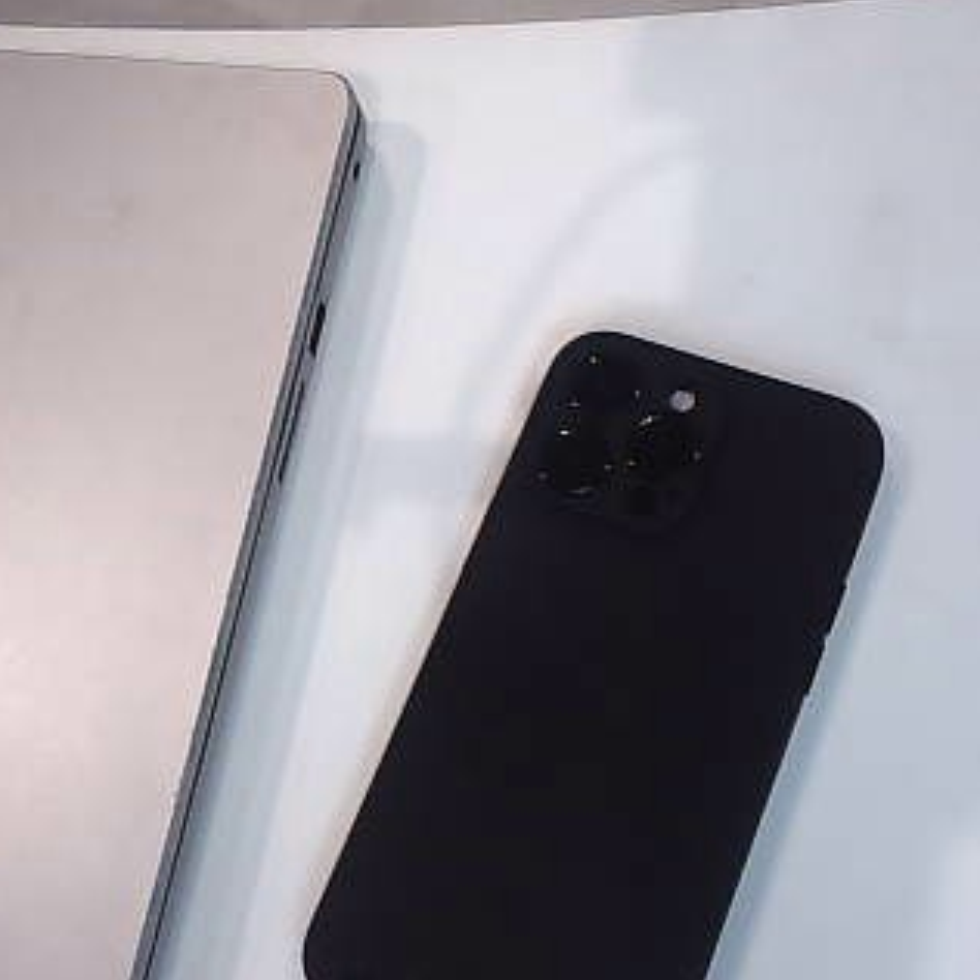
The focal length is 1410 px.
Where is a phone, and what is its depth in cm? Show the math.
Location: (593, 727)
Endpoints: (429, 648), (770, 790)
Size in the image = √((770 - 429)² + (790 - 648)²) = 369 px
True size ≈ 7.8 cm
Distance = focal length · true size / size in the image = 1410 · 7.8 / 369 = 29.8 cm
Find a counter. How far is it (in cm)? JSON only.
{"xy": [879, 184], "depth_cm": 33.9}
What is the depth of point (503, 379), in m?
0.340
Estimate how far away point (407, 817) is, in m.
0.300
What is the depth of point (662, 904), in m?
0.286
